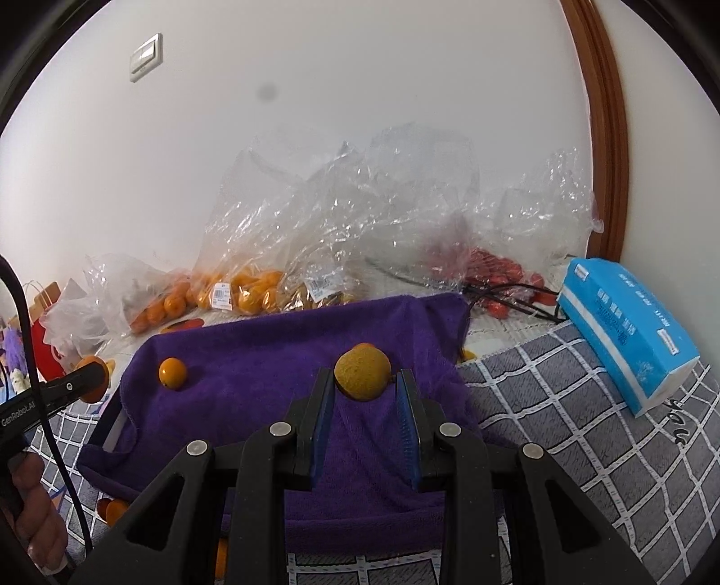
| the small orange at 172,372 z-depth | 233 millimeters |
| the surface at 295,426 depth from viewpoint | 78 millimeters |
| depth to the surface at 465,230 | 258 millimeters |
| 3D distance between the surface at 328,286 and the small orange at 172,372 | 206 millimeters |
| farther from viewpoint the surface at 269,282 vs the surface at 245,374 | the surface at 269,282 |
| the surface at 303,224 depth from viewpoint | 347 millimeters |
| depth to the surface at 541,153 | 335 millimeters |
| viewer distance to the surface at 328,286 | 326 millimeters |
